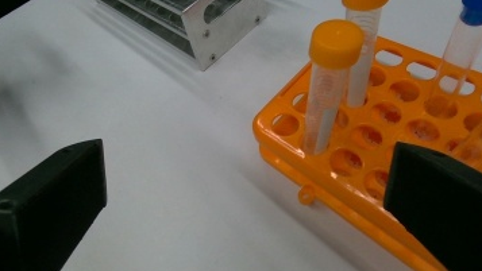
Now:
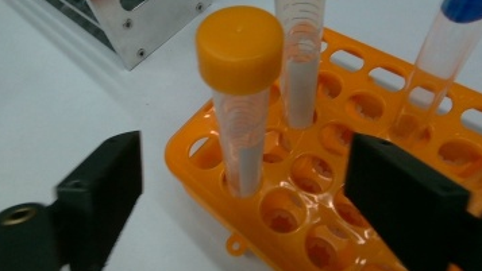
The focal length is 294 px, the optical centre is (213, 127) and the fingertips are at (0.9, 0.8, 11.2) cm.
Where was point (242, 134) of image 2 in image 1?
[328, 99]
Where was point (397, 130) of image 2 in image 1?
[431, 107]
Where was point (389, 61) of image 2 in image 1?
[422, 57]
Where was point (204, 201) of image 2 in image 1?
[282, 161]
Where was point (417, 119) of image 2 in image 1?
[446, 98]
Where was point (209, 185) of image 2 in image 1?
[289, 146]
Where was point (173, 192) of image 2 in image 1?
[249, 160]
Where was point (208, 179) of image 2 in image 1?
[288, 143]
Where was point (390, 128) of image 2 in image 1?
[426, 106]
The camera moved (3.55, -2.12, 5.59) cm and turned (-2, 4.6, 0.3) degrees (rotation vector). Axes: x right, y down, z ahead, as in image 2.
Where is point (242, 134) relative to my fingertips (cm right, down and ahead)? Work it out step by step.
In image 1: (328, 99)
Lens distortion: small
Corrected for the turn = (328, 99) rotated by (2, -4.6, -0.3) degrees = (302, 89)
Disparity in x = 302 - 242 = 60 px
Pixels from centre = 302 - 213 = 89 px
Depth = (focal length * move right - pixels from centre * move ahead) / disparity = (294 * 3.55 - 89 * 5.59) / 60 = (1043.7 - 497.51) / 60 = 546.19 / 60 = 9.1 cm
Right of the camera = (x - centre x) * depth / focal length = (242 - 213) * 9.1 / 294 = 0.9 cm
Down from the camera = (y - centre y) * depth / focal length = (134 - 127) * 9.1 / 294 = 0.2 cm
From the fingertips = (right, down, depth) - fingertips = (0.9, 0.2, 9.1) - (0.9, 0.8, 11.2) = (0.0, -0.6, -2.1) cm
Is that point where the fingertips would close? maybe
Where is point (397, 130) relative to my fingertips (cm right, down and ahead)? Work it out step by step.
In image 1: (431, 107)
Lens distortion: small
Corrected for the turn = (431, 107) rotated by (2, -4.6, -0.3) degrees = (397, 97)
Disparity in y = 97 - 130 = -33 px
Pixels from centre = 97 - 127 = -30 px
Depth = (focal length * move down - pixels from centre * move ahead) / disparity = (294 * (-2.12) - (-30) * 5.59) / (-33) = (-623.28 - (-167.7)) / (-33) = -455.58 / (-33) = 13.8 cm
Right of the camera = (x - centre x) * depth / focal length = (397 - 213) * 13.8 / 294 = 8.6 cm
Down from the camera = (y - centre y) * depth / focal length = (130 - 127) * 13.8 / 294 = 0.1 cm
From the fingertips = (right, down, depth) - fingertips = (8.6, 0.1, 13.8) - (0.9, 0.8, 11.2) = (7.7, -0.7, 2.6) cm
Is that point where the fingertips would close? no
